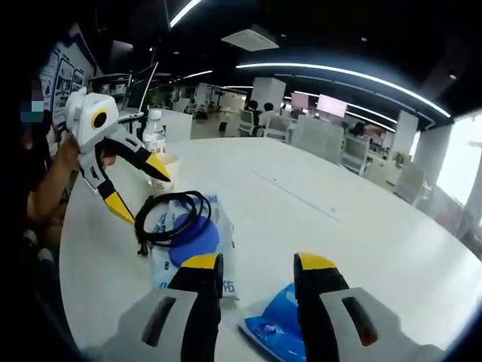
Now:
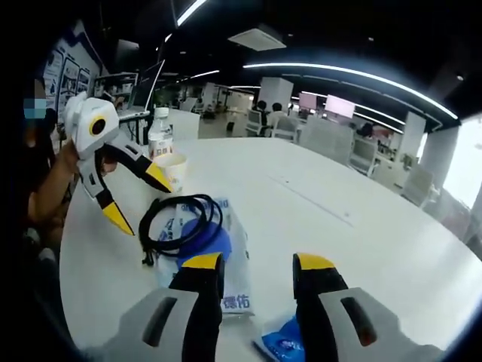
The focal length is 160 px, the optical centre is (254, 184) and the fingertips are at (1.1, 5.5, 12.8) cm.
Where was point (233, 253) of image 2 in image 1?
[221, 243]
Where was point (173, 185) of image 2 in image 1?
[167, 183]
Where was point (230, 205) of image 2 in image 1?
[218, 200]
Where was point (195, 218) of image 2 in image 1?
[186, 212]
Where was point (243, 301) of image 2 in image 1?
[228, 286]
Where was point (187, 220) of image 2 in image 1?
[178, 215]
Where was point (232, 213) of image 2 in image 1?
[220, 208]
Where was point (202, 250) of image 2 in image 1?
[192, 241]
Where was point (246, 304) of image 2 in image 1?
[231, 289]
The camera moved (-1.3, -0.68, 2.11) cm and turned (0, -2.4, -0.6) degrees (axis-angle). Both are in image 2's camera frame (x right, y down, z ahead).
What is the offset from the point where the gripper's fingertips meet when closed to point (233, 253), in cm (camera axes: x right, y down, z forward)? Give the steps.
Match in image 1: (221, 243)
Lens distortion: small
Without the rotation = (221, 243) rotated by (0, 2.4, 0.6) degrees = (227, 242)
Disparity in y = 242 − 253 = -11 px
Pixels from centre = 242 − 184 = 58 px
Depth = (focal length × move down − pixels from centre × move ahead) / disparity = (160 × (-0.68) − 58 × 2.11) / (-11) = (-108.8 − 122.38) / (-11) = -231.18 / (-11) = 21.0 cm
Right of the camera ≈ -2.9 cm
Down from the camera ≈ 9.7 cm
From the fingertips = (right, down, depth) − fingertips = (-2.9, 9.7, 21.0) − (1.1, 5.5, 12.8) = (-4.0, 4.2, 8.2) cm
Would the fingertips close on that exact spot? no
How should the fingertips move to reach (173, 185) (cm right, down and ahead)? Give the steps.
Match in image 1: (167, 183)
Lens distortion: too large to triangulate
Estimated depth ≈ 29.0 cm
Right of the camera ≈ -16.2 cm
Down from the camera ≈ 0.3 cm
From the fingertips = (right, down, depth) − fingertips = (-16.2, 0.3, 29.0) − (1.1, 5.5, 12.8) = (-17.3, -5.2, 16.2) cm
Would the fingertips close on that exact spot? no
